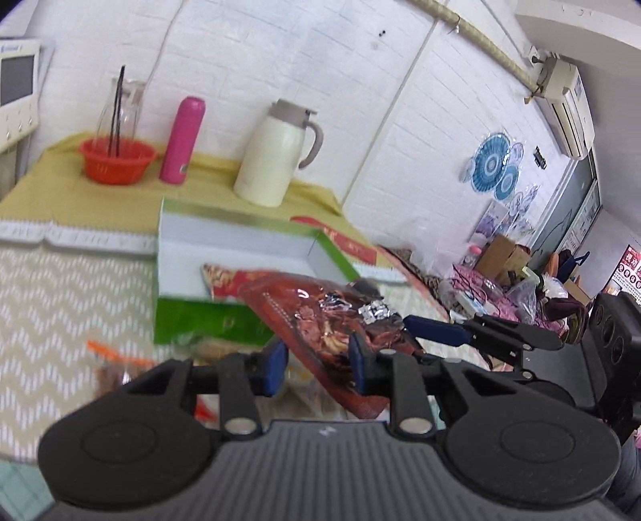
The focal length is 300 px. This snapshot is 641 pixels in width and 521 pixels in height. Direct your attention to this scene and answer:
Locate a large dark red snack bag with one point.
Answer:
(321, 317)

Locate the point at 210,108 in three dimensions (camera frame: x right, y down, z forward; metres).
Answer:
(-0.292, -0.384, 0.609)

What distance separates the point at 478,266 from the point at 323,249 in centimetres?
134.8

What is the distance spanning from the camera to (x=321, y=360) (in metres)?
0.148

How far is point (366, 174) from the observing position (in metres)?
0.940

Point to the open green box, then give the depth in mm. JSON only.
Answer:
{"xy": [192, 321], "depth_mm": 258}

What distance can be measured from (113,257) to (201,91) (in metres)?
0.477

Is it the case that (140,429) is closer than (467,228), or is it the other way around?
(140,429)

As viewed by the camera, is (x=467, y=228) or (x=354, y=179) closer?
(x=354, y=179)

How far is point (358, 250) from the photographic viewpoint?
71.9cm

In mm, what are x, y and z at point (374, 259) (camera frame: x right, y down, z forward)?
(105, -17, 716)

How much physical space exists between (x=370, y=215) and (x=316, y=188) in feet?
0.874

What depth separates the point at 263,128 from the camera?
0.639 meters

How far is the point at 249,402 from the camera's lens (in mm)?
68

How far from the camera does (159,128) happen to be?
1.891ft

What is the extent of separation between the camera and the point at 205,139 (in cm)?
65.3

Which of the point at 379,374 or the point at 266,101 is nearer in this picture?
the point at 379,374

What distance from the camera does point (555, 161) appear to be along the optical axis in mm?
1518

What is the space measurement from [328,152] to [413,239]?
22.15 inches
